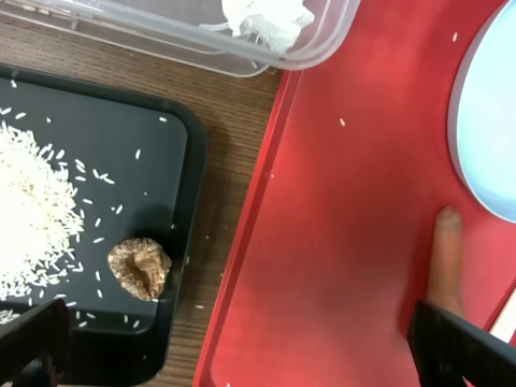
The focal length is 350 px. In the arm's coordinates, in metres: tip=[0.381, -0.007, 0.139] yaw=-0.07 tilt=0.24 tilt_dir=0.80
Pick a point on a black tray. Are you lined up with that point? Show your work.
Black tray: at (109, 123)
Spot straight below the gripper: (207, 184)
Error right in the picture ≈ -0.060 m
Error up in the picture ≈ 0.042 m
Picture right, in the arm's axes = (cos(yaw), sin(yaw)) = (cos(-0.07), sin(-0.07)) = (0.998, -0.070)
Picture up, in the arm's axes = (-sin(yaw), cos(yaw)) = (0.070, 0.998)
Move = error right × picture right + error up × picture up = -0.060 × (0.998, -0.070) + 0.042 × (0.070, 0.998) = (-0.057, 0.046) m
New position = tip + move = (0.381, -0.007) + (-0.057, 0.046) = (0.324, 0.039) m
Distance to move = √((-0.057)² + 0.046²) = 0.073 m
Lined up (within 0.02 m)? 0.073 ≥ 0.02, so no
